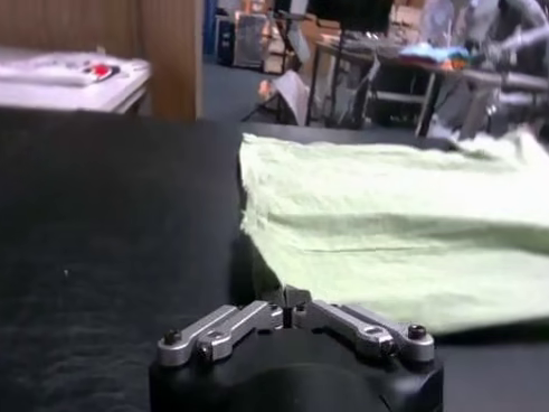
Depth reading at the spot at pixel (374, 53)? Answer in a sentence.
The spot at pixel (374, 53) appears at a camera distance of 225.0 centimeters.
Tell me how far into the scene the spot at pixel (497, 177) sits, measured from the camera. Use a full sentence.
The camera's distance to the spot at pixel (497, 177) comes out to 46.7 centimeters.
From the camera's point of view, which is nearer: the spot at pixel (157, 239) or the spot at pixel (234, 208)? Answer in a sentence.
Between the spot at pixel (157, 239) and the spot at pixel (234, 208), the lens is nearest to the spot at pixel (157, 239).
